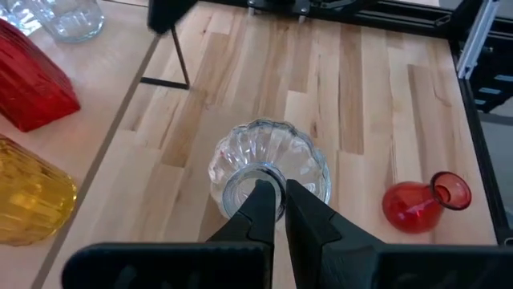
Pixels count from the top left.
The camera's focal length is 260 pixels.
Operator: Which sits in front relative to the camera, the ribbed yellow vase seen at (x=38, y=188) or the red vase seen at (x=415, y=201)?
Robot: The ribbed yellow vase.
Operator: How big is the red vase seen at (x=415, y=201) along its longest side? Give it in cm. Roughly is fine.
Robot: 10 centimeters.
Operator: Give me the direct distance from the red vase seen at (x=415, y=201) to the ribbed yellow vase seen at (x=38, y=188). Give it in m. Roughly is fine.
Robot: 0.37 meters.
